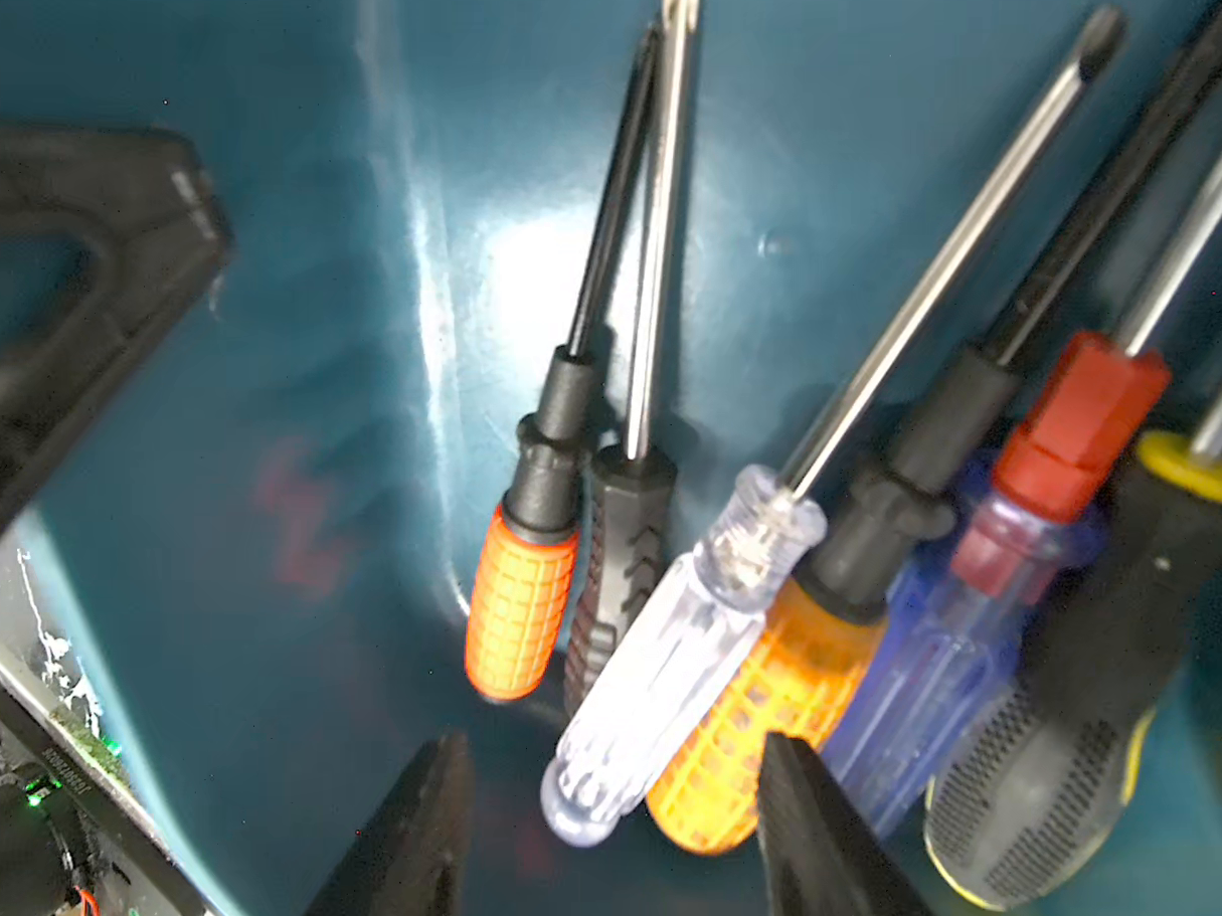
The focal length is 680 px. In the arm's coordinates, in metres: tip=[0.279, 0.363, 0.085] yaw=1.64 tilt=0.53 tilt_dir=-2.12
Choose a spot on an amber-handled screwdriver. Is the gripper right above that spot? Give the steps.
Amber-handled screwdriver: at (787, 686)
Going straight down, the gripper lands at: (677, 691)
Offset right in the picture ≈ 0.016 m
Offset up in the picture ≈ 0.003 m
Picture right, in the arm's axes = (cos(yaw), sin(yaw)) = (cos(1.64), sin(1.64)) = (-0.069, 0.998)
Picture up, in the arm's axes = (-sin(yaw), cos(yaw)) = (-0.998, -0.069)
Move = offset right × picture right + offset up × picture up = 0.016 × (-0.069, 0.998) + 0.003 × (-0.998, -0.069) = (-0.004, 0.016) m
New position = tip + move = (0.279, 0.363) + (-0.004, 0.016) = (0.275, 0.379) m
Length of the move = √((-0.004)² + 0.016²) = 0.016 m
Lined up (within 0.02 m)? 0.016 < 0.02, so yes
